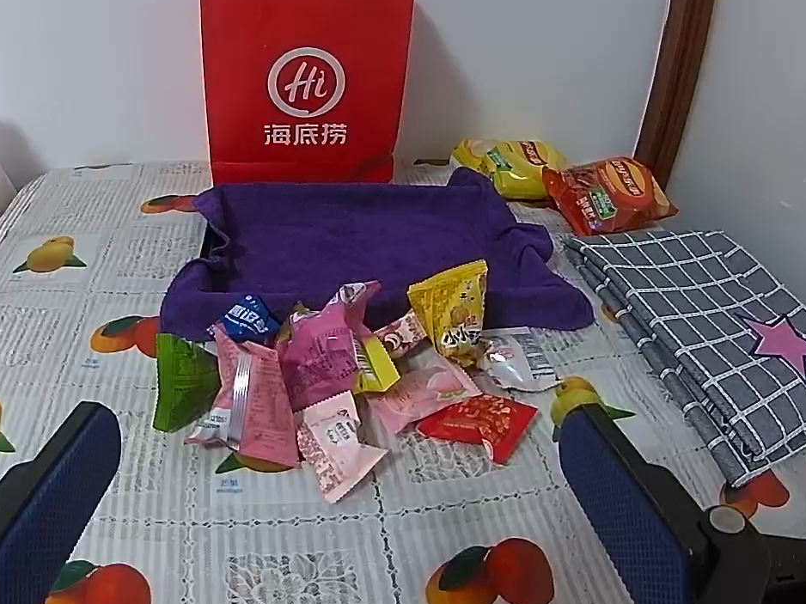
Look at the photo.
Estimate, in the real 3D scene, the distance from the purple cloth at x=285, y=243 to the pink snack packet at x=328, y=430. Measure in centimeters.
Around 25.4 centimeters.
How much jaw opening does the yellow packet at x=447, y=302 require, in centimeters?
Around 5.6 centimeters.
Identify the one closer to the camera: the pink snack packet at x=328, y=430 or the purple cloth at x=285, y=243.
The pink snack packet.
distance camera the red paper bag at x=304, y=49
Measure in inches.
Around 20.7 inches.
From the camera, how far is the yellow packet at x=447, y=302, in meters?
Around 0.394 meters.
